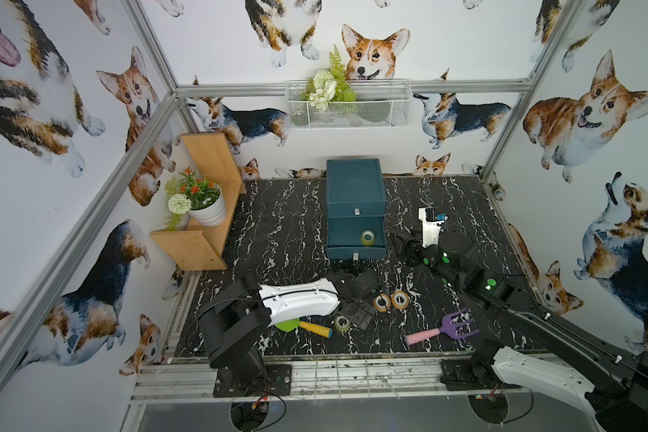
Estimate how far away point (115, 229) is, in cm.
68.4
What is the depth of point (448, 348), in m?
0.806
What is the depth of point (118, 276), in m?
0.700
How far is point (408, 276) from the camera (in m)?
0.947
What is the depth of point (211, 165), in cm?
107.5
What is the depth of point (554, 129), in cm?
89.2
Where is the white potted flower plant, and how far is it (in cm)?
(188, 195), 88.9 cm
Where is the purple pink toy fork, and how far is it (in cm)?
(450, 328), 83.9 cm
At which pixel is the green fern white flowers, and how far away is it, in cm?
(325, 86), 80.4 cm
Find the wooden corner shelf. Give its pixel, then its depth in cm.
(199, 246), 83.9 cm
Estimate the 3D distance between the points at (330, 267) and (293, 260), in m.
0.132
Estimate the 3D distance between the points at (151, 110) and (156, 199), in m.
0.265
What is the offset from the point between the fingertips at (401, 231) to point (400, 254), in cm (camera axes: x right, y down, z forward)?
-1.9, 4.7, -7.7
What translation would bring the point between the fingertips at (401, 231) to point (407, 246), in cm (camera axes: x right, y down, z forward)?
-0.7, 2.4, -9.2
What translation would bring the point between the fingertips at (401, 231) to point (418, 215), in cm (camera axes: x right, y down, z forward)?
2.3, -4.8, -8.3
